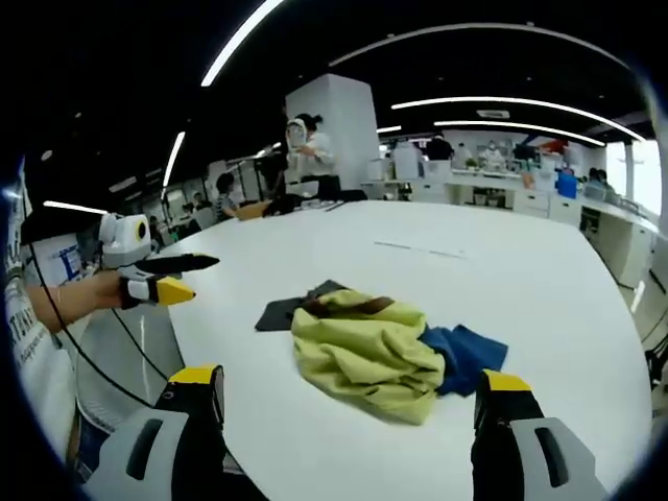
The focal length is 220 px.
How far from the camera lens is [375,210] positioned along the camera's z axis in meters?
1.061

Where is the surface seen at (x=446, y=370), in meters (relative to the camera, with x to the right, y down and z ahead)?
(0.110, 0.111, 0.206)

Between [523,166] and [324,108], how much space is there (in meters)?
4.791

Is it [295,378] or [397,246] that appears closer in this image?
[295,378]

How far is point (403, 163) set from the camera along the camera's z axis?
231.4 cm

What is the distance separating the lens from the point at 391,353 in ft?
0.669

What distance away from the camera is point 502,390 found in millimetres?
65

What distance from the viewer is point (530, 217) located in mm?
718

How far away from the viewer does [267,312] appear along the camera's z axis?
397 millimetres

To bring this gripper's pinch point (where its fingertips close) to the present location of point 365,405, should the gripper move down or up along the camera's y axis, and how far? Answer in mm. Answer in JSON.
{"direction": "down", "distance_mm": 93}

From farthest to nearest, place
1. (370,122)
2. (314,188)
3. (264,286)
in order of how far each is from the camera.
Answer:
(370,122) > (314,188) > (264,286)

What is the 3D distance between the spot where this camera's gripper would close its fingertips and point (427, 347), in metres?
0.119

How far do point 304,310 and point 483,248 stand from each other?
48.7 cm

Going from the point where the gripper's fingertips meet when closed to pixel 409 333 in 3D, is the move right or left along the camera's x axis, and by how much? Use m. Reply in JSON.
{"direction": "right", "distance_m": 0.055}

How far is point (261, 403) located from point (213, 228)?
165.7 cm

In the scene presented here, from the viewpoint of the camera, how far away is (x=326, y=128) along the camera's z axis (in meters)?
2.586

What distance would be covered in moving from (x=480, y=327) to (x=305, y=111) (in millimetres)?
3503

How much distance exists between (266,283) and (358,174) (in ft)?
9.168

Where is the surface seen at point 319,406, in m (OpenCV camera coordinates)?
(-0.028, 0.154, 0.212)

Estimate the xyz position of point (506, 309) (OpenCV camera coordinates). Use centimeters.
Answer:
(27.0, 6.8, 29.4)

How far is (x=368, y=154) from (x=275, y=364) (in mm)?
3357

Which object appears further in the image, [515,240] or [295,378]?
[515,240]

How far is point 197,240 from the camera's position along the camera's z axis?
1204 mm

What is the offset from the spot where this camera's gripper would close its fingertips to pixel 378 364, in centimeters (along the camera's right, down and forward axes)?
(2.2, 4.2, 8.0)

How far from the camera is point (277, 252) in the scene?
0.708 metres

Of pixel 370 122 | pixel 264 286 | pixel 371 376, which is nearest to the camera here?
pixel 371 376
